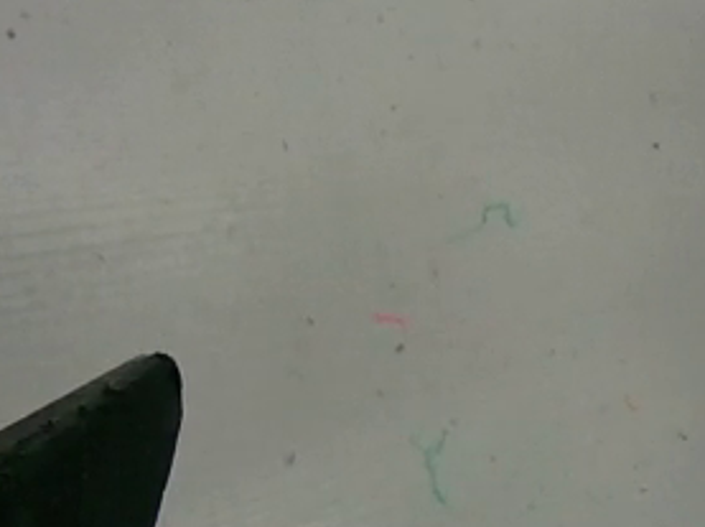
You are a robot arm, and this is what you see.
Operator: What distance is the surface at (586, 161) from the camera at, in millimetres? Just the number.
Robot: 381
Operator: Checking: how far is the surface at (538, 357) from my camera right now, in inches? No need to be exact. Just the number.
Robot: 14
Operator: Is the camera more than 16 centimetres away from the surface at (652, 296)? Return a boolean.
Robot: true
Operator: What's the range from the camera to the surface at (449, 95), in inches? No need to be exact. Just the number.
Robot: 14
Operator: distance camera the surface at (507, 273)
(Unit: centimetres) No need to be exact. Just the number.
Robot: 35
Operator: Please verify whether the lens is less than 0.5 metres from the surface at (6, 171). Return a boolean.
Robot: true
